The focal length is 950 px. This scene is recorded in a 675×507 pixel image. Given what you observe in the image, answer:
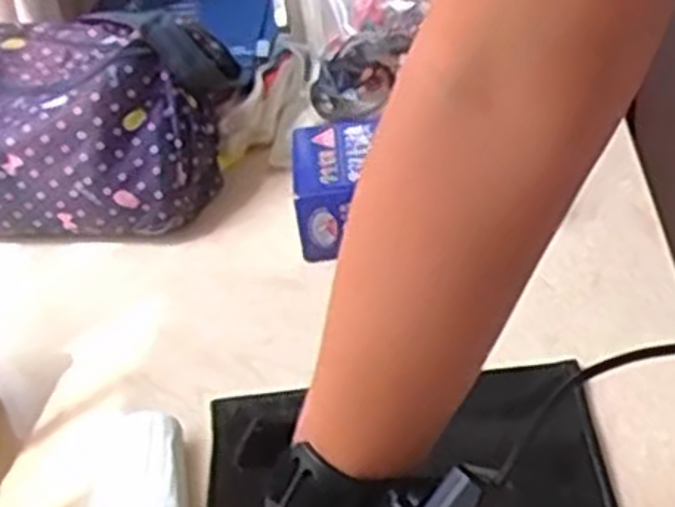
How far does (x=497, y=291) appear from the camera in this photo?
1.084 feet

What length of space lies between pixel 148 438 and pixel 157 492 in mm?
62

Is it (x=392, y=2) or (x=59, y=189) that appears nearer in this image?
(x=59, y=189)

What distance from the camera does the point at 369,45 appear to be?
1056mm

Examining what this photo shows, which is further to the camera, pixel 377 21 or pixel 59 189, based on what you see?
pixel 377 21

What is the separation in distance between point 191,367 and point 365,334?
48.1cm

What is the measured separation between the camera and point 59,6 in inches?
47.67

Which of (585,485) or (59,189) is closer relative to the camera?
(585,485)

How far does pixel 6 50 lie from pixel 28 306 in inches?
10.85

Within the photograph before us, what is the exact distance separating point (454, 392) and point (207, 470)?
0.358 m

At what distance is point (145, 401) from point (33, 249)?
0.309 metres

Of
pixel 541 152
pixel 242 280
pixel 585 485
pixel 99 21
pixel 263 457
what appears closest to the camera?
pixel 541 152

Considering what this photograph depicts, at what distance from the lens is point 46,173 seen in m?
0.933

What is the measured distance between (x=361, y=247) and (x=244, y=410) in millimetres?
414

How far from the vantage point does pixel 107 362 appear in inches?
31.79

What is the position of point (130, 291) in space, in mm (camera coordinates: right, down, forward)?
(-188, 37, 901)

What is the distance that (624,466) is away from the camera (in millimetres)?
611

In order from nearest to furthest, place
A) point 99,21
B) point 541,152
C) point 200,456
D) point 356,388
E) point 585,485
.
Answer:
point 541,152
point 356,388
point 585,485
point 200,456
point 99,21

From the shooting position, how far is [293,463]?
368 millimetres

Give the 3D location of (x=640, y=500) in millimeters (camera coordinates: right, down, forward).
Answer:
(195, 159, 585)

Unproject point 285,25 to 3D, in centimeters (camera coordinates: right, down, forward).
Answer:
(-6.6, -30.2, 132.8)

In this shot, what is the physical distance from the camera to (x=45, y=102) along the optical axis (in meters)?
0.941

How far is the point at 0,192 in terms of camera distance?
95.4cm
